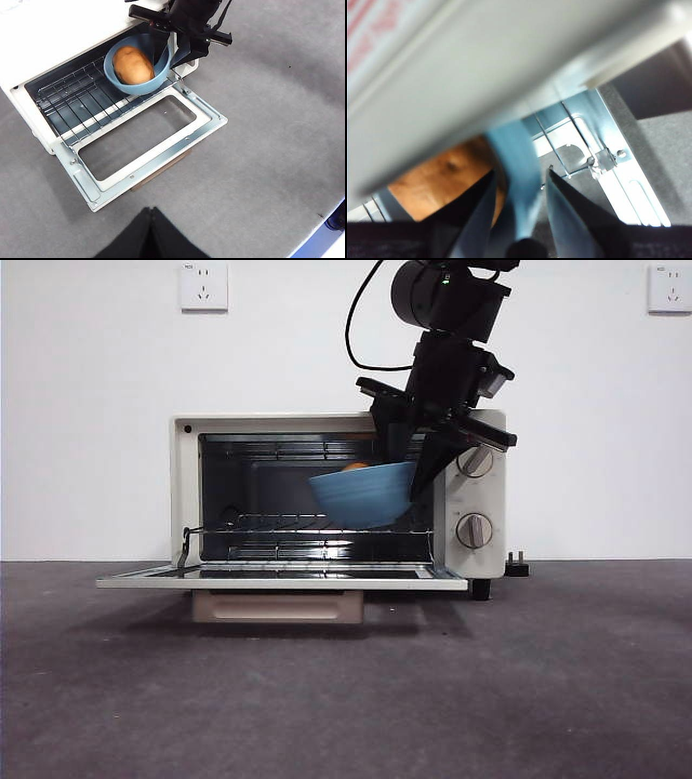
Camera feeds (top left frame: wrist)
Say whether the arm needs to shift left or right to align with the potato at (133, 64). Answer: left
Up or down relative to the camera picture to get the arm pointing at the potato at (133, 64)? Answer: up
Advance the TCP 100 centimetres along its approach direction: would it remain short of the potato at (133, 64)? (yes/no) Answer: no
